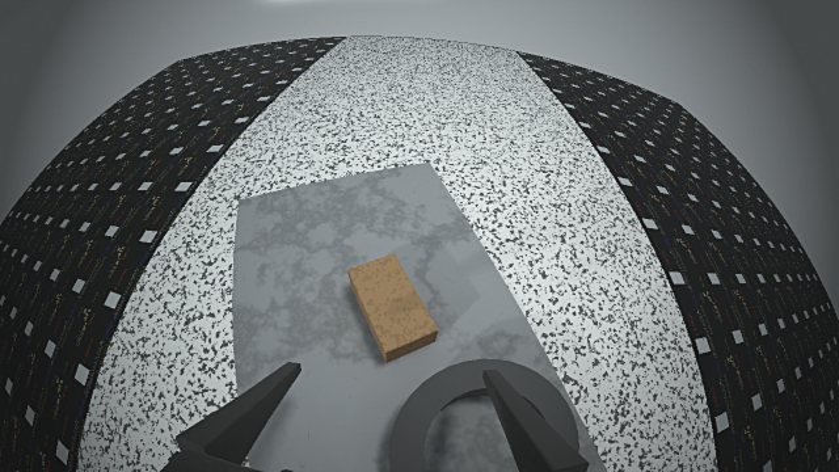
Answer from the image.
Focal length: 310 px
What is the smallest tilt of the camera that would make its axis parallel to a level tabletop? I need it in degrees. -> About 48°
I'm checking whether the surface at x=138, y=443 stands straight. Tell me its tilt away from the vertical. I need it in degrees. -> About 90°
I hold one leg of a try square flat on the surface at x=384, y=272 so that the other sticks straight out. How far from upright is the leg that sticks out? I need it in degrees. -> About 0°
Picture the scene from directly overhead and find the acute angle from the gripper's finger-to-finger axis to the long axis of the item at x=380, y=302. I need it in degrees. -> About 63°
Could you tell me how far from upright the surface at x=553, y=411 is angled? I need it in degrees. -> About 90°
